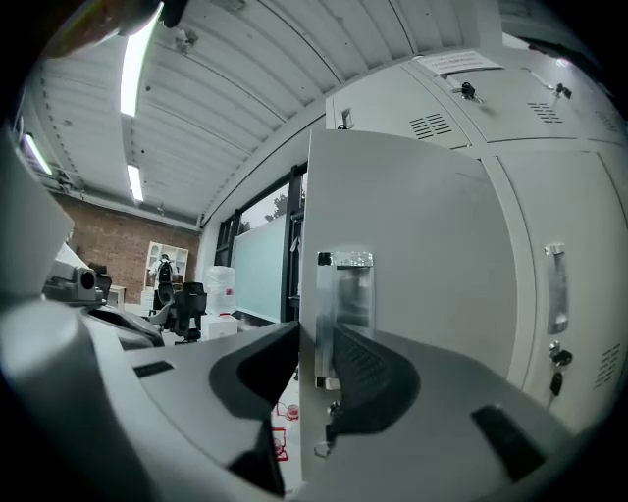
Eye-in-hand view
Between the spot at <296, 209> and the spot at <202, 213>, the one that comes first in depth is the spot at <296, 209>.
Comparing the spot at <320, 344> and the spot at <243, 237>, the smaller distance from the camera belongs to the spot at <320, 344>.
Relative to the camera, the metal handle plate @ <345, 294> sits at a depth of 0.11m.
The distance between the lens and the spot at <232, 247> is 2.59m.
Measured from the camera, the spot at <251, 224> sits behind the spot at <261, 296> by 0.57m.
